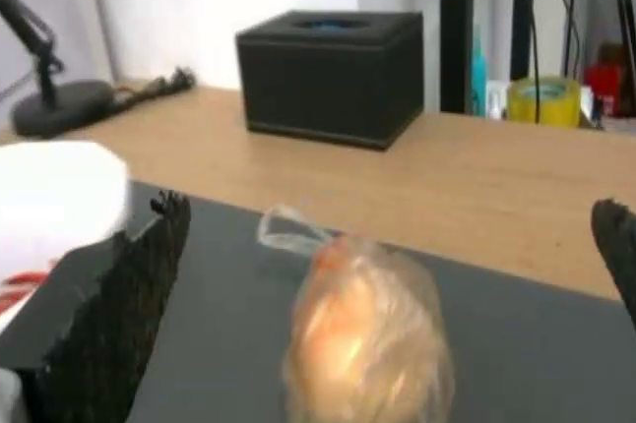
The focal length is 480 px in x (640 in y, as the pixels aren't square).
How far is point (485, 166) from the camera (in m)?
0.490
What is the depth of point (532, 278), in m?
0.349
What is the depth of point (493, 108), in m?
0.930
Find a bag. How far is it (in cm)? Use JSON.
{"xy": [368, 364], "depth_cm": 23.3}
